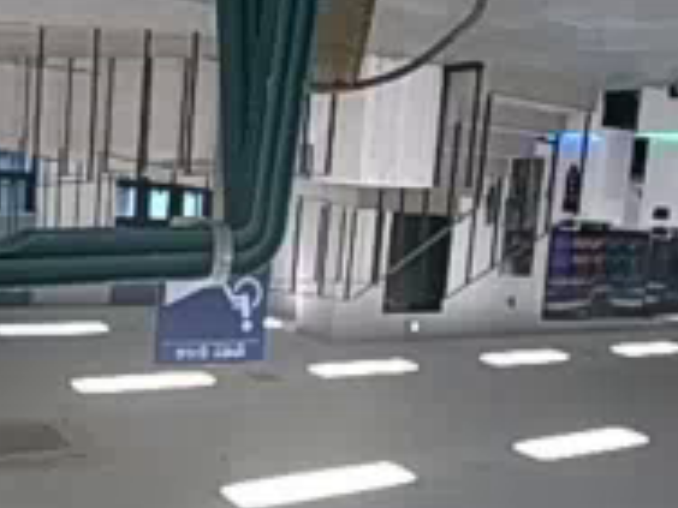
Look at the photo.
Q: In three-dimensional space, how far apart are point x=647, y=412 and point x=124, y=441?
A: about 381 cm
Q: Say which is nearer to the lens: point x=171, y=480 or point x=647, y=412.
A: point x=171, y=480
Q: Give me the range from the camera to point x=416, y=120.
A: about 562 cm
Q: Which is closer to the camera if you compare point x=124, y=441 and point x=88, y=365?
A: point x=124, y=441
